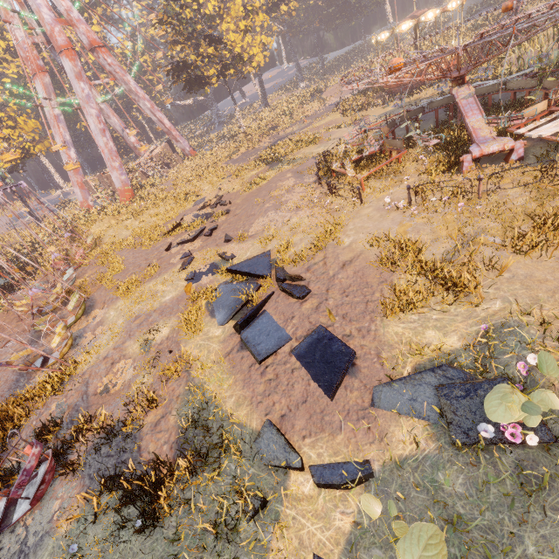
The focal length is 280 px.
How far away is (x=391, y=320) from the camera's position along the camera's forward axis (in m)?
6.67

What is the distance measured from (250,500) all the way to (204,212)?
17.4 m

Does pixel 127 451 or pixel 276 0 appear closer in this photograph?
pixel 127 451

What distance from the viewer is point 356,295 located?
306 inches

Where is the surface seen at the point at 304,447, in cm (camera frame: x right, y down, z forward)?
(46, 310, 515)

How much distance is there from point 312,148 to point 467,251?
59.4 ft

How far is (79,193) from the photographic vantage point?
36.2 metres

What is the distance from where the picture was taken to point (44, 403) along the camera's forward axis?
9.19m

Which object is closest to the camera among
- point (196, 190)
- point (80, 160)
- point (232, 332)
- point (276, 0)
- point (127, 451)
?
point (127, 451)

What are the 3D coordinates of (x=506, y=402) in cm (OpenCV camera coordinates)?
(227, 123, 280)

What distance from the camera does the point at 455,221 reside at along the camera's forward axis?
8258 mm

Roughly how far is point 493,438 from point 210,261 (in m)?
11.2

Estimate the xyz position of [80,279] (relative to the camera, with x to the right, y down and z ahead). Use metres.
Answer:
(-13.15, 0.03, 18.50)

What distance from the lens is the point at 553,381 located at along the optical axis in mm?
4316

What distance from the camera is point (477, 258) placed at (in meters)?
6.84

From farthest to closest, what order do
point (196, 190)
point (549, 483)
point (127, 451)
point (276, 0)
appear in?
point (276, 0)
point (196, 190)
point (127, 451)
point (549, 483)

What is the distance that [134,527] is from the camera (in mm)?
4887

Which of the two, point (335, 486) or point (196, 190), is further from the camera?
point (196, 190)

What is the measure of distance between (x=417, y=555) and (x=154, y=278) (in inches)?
543

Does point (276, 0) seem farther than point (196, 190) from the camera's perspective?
Yes

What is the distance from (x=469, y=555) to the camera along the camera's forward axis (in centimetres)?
348

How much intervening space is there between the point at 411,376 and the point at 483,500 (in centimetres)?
183

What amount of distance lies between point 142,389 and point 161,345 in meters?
1.86
